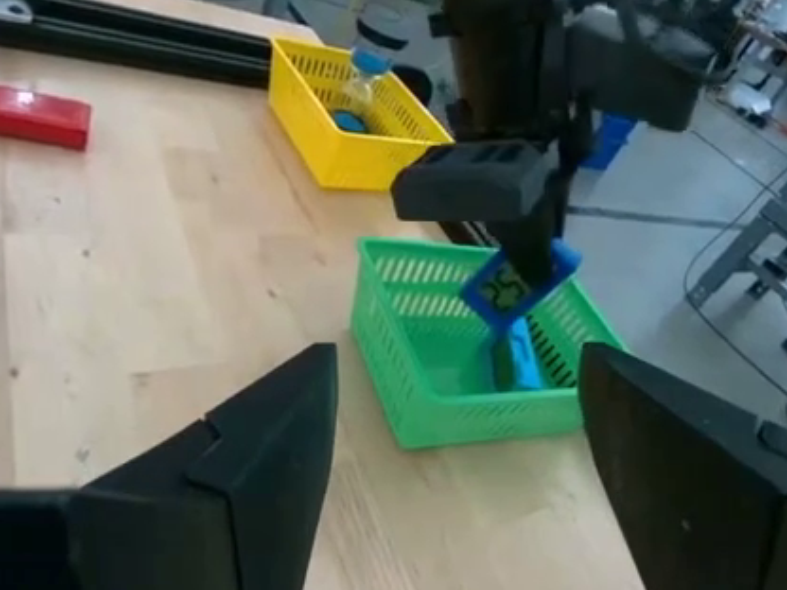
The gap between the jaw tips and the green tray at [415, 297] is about 265 mm.
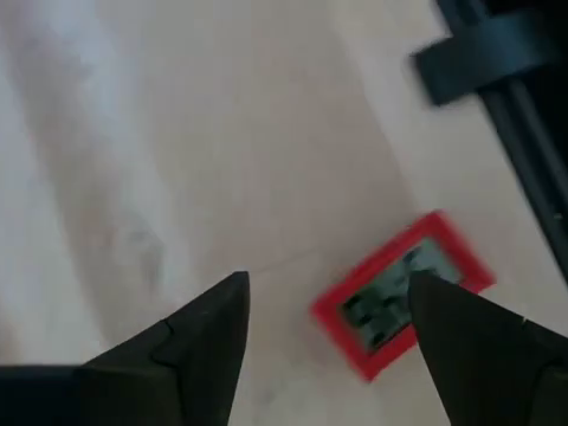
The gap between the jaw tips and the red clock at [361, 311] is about 39 mm.
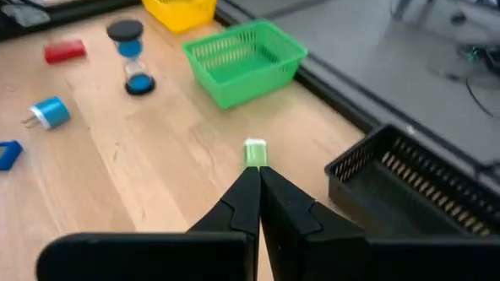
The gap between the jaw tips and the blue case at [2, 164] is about 342 mm.
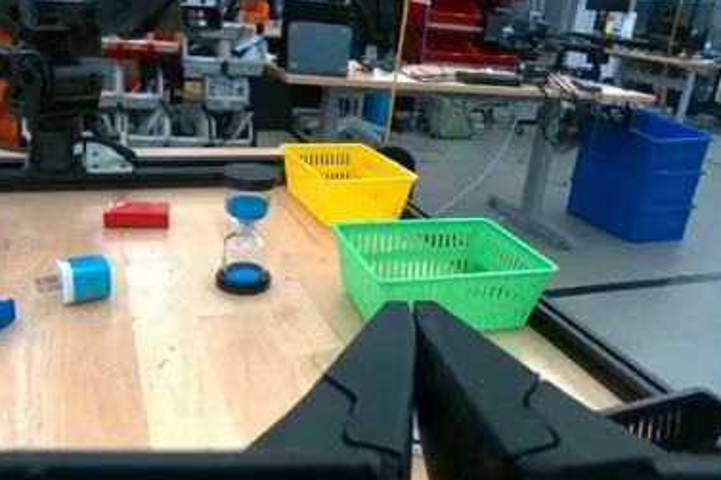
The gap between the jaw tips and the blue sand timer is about 412 mm.
